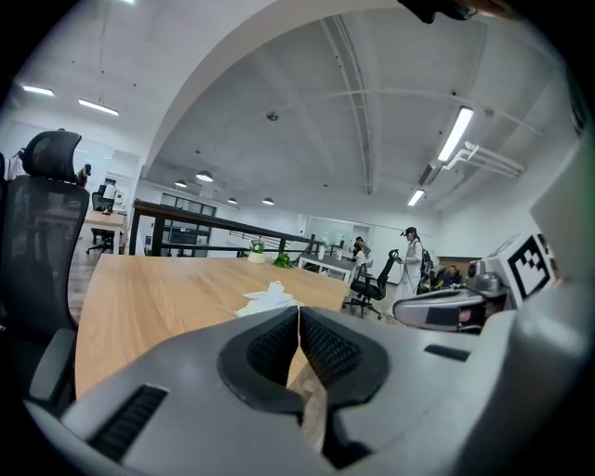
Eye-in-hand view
[request] How far is point (x=281, y=202) from me, looking through this camera?
[reply] 6.25 metres
[request] How far is point (x=409, y=137) from me, looking through this camera?
[reply] 2.08 metres
[request] How far is point (x=347, y=116) from me, looking through this camera?
[reply] 2.23 metres
[request] How far is point (x=323, y=213) from me, looking through this camera?
[reply] 5.75 metres
[request] How far is point (x=330, y=234) from me, looking through this camera?
[reply] 5.80 metres
[request] How far is point (x=333, y=130) from me, looking through this camera?
[reply] 2.73 metres
[request] Say the depth of point (x=282, y=140).
[reply] 3.41 metres
